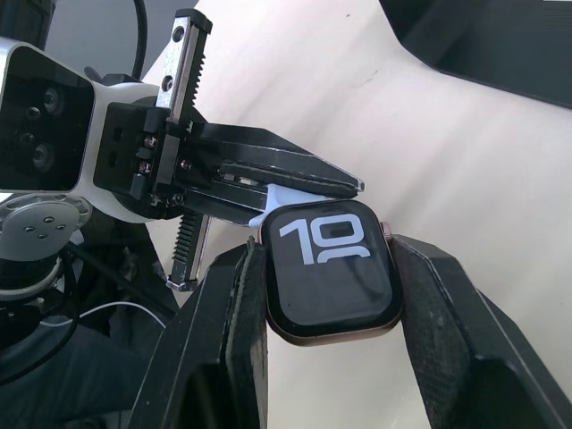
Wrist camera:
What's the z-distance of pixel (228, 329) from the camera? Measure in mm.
62 mm.
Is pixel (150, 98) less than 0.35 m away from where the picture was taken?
Yes.
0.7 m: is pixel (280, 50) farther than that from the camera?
No.
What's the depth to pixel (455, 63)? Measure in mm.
214 mm.
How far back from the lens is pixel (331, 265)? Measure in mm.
93 mm.
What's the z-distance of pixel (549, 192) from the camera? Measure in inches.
6.0 in.
